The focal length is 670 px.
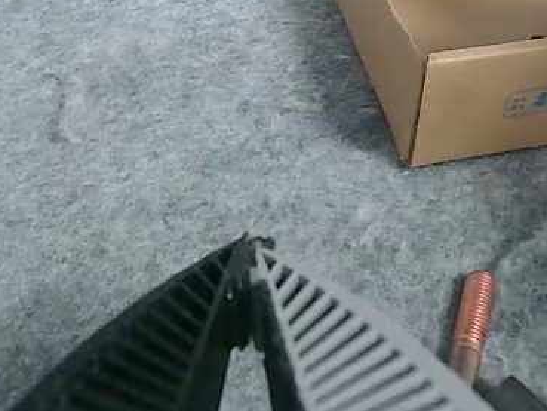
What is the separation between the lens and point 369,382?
0.090 m

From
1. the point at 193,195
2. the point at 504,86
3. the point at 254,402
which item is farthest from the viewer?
the point at 193,195

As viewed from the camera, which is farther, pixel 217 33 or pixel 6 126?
pixel 217 33

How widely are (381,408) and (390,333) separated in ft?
0.055

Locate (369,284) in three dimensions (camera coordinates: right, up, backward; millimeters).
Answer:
(32, -26, -221)

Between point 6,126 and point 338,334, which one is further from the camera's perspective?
point 6,126

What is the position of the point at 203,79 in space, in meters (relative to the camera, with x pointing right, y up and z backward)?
(-0.031, 0.055, -0.290)

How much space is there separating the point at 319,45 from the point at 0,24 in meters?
0.157

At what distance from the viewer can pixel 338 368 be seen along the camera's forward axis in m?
0.093

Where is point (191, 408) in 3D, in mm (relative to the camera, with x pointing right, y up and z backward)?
(-11, -27, -93)

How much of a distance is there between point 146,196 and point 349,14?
0.123 m

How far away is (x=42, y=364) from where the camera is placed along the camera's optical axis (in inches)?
8.32

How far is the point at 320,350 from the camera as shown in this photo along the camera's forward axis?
0.097 metres

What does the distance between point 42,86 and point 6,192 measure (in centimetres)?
6.0

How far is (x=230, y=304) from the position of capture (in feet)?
0.386

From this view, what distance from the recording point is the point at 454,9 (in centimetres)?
30.8

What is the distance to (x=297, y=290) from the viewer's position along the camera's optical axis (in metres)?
0.115

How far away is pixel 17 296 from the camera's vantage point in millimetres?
227

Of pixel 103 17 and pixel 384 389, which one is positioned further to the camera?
pixel 103 17

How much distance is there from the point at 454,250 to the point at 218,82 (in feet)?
0.411

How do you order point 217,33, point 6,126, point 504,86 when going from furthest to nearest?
point 217,33
point 6,126
point 504,86

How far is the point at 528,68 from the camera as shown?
0.217m

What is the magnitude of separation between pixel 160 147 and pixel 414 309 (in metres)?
0.117
